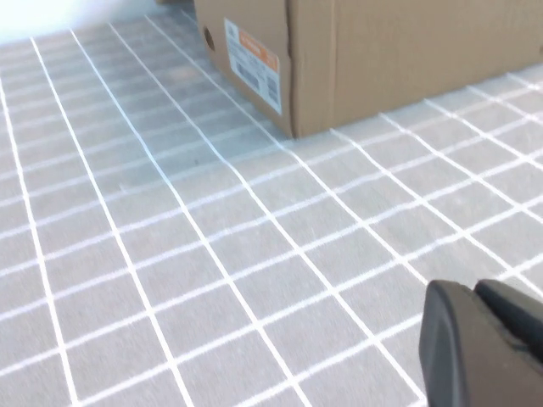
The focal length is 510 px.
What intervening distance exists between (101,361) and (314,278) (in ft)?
0.407

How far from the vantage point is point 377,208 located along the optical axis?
34.8cm

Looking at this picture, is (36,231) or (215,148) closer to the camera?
(36,231)

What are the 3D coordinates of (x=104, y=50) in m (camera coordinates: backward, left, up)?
(-0.586, 0.185, 0.186)

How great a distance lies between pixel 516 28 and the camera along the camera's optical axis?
460 mm

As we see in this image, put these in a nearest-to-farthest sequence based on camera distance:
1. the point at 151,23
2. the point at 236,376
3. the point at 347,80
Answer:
the point at 236,376 < the point at 347,80 < the point at 151,23

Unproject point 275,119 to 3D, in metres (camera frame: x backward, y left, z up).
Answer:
(-0.432, -0.006, 0.080)

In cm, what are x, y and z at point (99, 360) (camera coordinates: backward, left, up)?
(-26.7, 8.7, -7.5)

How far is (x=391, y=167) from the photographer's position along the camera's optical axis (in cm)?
38.4

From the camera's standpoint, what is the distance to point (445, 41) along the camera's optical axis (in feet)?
1.414

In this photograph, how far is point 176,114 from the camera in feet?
1.524

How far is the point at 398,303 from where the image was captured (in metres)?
0.284

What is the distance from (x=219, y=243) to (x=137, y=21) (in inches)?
17.23

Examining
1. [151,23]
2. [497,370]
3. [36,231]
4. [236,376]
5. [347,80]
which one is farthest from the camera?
[151,23]

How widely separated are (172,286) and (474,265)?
0.582 feet

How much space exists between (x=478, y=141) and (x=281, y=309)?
8.83 inches

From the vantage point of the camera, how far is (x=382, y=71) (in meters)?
0.420

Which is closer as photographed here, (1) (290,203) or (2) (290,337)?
(2) (290,337)

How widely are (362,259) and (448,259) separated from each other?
0.050 m

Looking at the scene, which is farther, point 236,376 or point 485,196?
point 485,196

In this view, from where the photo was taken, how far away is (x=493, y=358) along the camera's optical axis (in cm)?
8.1

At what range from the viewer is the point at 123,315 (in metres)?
0.289

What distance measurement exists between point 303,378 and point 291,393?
0.033 feet
